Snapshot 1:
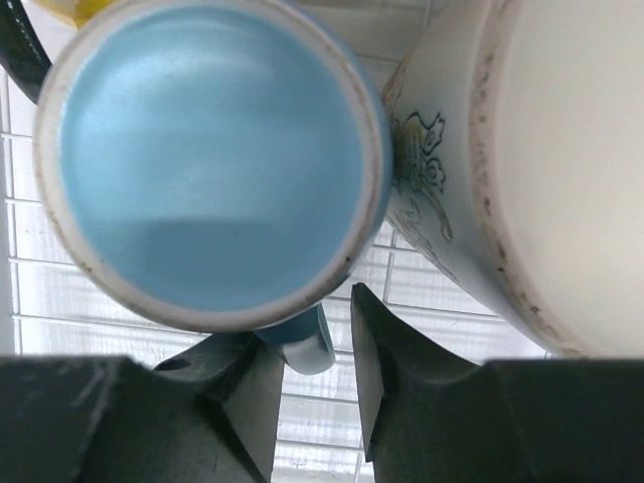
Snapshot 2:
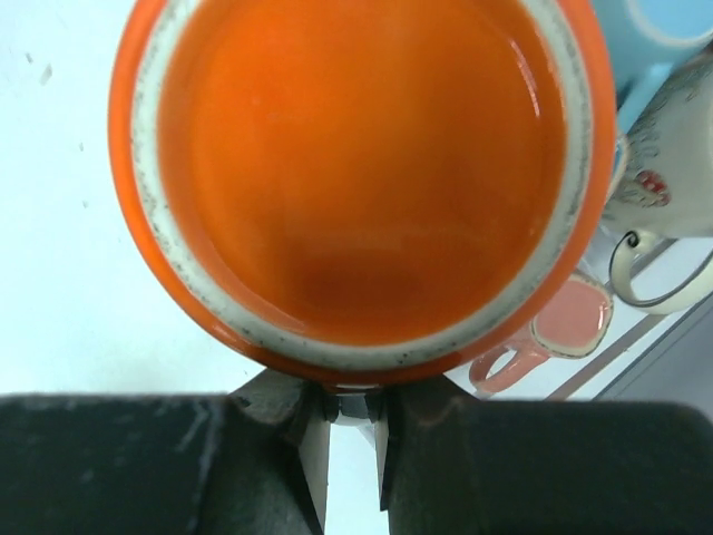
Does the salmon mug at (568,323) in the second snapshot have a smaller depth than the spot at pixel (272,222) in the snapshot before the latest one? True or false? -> False
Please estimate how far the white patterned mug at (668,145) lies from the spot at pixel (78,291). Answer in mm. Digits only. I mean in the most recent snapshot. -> 402
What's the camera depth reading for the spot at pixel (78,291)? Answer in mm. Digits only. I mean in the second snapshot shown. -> 334
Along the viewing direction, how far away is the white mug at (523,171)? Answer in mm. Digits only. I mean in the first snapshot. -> 57
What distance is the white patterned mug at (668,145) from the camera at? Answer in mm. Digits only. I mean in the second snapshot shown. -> 218
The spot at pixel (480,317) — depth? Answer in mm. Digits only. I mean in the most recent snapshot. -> 80
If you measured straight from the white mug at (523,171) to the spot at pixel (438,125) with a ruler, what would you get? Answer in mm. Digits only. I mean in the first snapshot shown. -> 18
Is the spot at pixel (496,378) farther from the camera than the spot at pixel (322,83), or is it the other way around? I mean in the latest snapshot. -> spot at pixel (496,378)
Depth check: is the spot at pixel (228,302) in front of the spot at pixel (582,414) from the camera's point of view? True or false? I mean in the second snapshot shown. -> False
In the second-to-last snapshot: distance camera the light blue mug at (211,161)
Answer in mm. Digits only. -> 74
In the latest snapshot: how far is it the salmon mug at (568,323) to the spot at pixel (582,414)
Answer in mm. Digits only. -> 210
